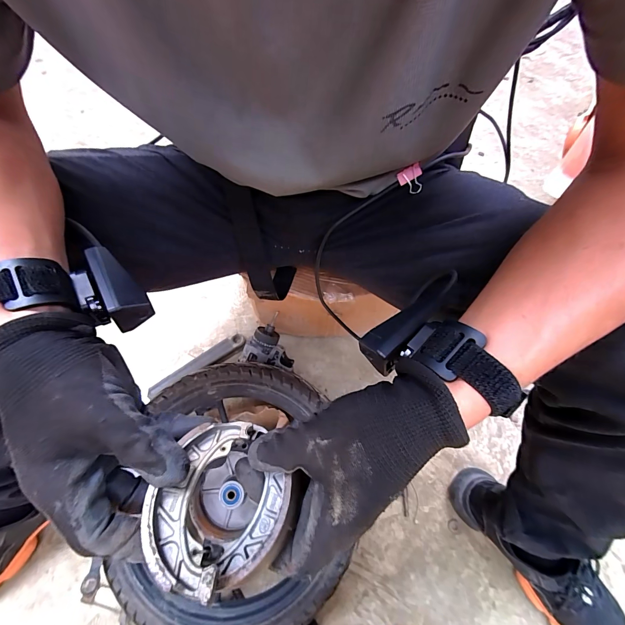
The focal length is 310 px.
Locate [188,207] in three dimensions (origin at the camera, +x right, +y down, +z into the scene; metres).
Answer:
(-0.139, -0.117, 0.349)

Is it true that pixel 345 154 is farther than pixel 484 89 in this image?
Yes

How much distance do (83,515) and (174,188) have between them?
303 millimetres

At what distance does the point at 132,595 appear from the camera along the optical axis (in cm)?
41.7

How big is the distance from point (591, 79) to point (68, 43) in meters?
1.473

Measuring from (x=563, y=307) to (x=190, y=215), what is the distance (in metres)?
0.346

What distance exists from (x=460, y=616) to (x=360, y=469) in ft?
1.743

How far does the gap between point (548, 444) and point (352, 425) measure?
10.09 inches

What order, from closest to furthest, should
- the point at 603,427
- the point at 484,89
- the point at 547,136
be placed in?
the point at 484,89
the point at 603,427
the point at 547,136

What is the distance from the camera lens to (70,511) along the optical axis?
0.567 feet

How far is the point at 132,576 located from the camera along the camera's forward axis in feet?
1.397

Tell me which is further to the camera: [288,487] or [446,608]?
[446,608]

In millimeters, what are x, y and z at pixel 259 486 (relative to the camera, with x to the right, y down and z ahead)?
(-37, 122, 219)

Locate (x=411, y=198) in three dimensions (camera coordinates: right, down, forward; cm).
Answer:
(10.6, -12.2, 33.3)

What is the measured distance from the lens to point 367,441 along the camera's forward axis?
6.60 inches

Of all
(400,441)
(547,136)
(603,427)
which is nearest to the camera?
(400,441)

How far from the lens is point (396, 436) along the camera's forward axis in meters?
0.167

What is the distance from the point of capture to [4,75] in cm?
21.8

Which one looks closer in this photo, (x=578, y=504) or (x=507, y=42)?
(x=507, y=42)

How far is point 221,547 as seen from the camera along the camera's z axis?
200mm

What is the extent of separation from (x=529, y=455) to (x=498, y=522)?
15.3 centimetres

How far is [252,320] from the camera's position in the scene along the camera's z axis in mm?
680

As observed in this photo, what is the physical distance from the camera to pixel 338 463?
172mm
